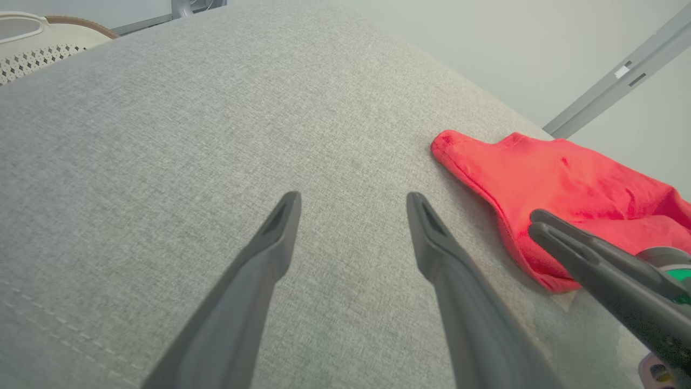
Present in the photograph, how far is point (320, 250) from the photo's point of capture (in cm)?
14.6

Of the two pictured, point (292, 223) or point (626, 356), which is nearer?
point (292, 223)

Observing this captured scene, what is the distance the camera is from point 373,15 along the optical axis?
650 millimetres

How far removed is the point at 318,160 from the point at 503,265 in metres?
0.15

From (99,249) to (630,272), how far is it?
0.814 feet

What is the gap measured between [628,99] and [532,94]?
21.0cm

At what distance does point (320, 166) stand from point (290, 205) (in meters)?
0.08

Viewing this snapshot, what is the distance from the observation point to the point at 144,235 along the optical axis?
122 mm

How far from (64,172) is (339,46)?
253mm

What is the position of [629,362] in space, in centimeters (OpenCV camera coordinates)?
(21.2, 13.3, 17.9)

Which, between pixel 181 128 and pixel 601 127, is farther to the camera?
pixel 601 127

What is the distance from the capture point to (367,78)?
0.26 metres

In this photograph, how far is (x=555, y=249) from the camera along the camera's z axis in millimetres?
135

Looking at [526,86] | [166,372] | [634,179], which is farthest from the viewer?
[526,86]

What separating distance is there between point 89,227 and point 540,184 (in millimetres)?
314

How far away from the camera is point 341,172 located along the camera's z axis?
0.18 meters

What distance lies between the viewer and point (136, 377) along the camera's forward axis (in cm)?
10.2

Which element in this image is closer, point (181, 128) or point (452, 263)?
point (452, 263)

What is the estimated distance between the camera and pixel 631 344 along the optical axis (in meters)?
0.19

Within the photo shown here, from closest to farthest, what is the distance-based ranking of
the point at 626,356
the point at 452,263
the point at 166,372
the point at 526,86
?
the point at 166,372 < the point at 452,263 < the point at 626,356 < the point at 526,86

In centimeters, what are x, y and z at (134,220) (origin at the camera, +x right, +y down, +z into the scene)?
(-10.2, 1.7, 12.3)

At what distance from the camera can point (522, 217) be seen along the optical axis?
195 mm

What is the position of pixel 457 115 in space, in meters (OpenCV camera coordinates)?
(0.121, -0.076, 0.284)
